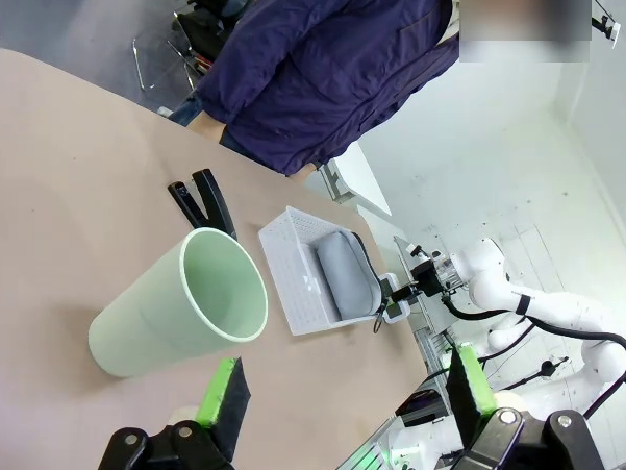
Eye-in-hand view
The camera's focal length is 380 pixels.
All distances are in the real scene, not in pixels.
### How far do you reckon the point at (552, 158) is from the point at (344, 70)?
285.8 cm

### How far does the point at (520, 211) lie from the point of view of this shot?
282.5 cm

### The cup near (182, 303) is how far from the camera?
22.7 cm

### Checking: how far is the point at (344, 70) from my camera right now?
68.1 cm

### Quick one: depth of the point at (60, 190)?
34.2 cm

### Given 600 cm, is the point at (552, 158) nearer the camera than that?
yes

